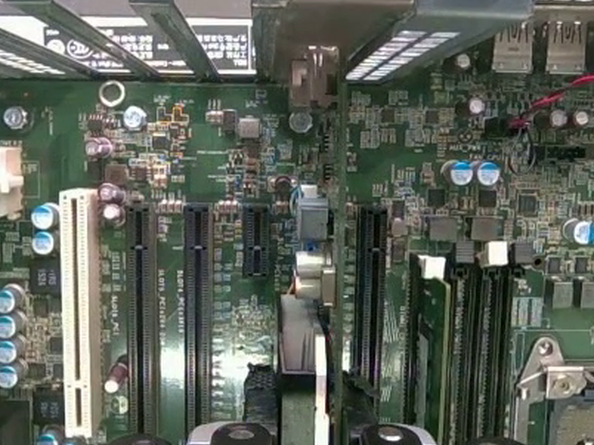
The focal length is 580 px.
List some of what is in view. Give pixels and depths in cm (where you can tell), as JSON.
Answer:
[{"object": "green motherboard", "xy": [232, 289], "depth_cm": 21.2}, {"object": "gpu", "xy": [303, 379]}]

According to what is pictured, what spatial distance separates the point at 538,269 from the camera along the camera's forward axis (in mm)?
217

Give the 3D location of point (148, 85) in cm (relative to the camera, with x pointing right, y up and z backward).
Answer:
(-5.2, 4.8, -20.1)

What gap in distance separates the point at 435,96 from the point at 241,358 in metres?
0.118

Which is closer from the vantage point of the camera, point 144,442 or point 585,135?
point 144,442

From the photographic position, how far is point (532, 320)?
0.719ft

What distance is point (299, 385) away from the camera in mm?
135

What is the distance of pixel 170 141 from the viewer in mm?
204

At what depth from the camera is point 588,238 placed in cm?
21.3

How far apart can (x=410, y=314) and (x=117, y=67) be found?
5.22 inches

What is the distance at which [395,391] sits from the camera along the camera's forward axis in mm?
218

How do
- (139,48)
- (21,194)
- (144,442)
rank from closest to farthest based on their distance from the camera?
(144,442), (139,48), (21,194)

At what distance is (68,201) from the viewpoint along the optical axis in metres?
0.192

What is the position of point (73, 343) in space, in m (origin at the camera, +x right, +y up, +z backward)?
(-0.078, -0.042, -0.200)

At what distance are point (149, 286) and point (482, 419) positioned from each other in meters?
0.133

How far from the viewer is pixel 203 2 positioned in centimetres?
10.0

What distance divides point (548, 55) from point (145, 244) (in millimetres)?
151
